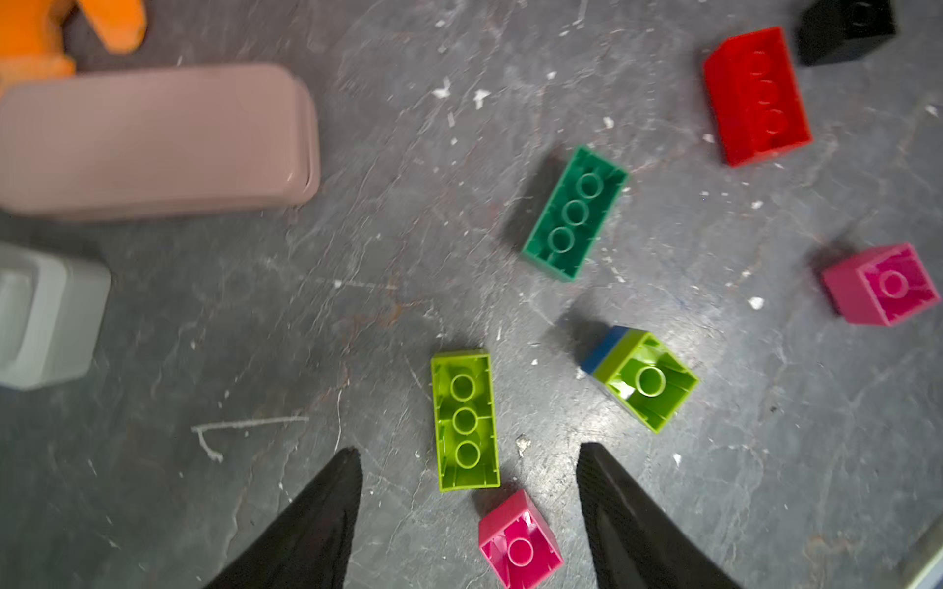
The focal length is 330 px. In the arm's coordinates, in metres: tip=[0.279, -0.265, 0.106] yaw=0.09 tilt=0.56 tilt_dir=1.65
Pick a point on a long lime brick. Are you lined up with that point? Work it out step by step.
Long lime brick: pixel (465, 418)
Where the gripper would land: (470, 398)
Offset right in the image ≈ -0.003 m
Offset up in the image ≈ -0.011 m
Image right, in the arm's axes = (cos(yaw), sin(yaw)) = (cos(0.09), sin(0.09)) = (0.996, 0.090)
Image up, in the arm's axes = (-sin(yaw), cos(yaw)) = (-0.090, 0.996)
Move = offset right × image right + offset up × image up = -0.003 × (0.996, 0.090) + (-0.011) × (-0.090, 0.996) = (-0.002, -0.011) m
Target = tip + move = (0.279, -0.265) + (-0.002, -0.011) = (0.277, -0.276) m
Length of the move = √((-0.002)² + (-0.011)²) = 0.011 m
Lined up (within 0.02 m)? 0.011 < 0.02, so yes
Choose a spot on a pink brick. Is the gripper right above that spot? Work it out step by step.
Pink brick: pixel (521, 541)
Where the gripper would land: (470, 398)
Offset right in the image ≈ 0.026 m
Offset up in the image ≈ -0.068 m
Image right, in the arm's axes = (cos(yaw), sin(yaw)) = (cos(0.09), sin(0.09)) = (0.996, 0.090)
Image up, in the arm's axes = (-sin(yaw), cos(yaw)) = (-0.090, 0.996)
Move = offset right × image right + offset up × image up = 0.026 × (0.996, 0.090) + (-0.068) × (-0.090, 0.996) = (0.032, -0.065) m
Target = tip + move = (0.279, -0.265) + (0.032, -0.065) = (0.311, -0.330) m
Length of the move = √(0.032² + (-0.065)²) = 0.072 m
Lined up (within 0.02 m)? 0.072 ≥ 0.02, so no
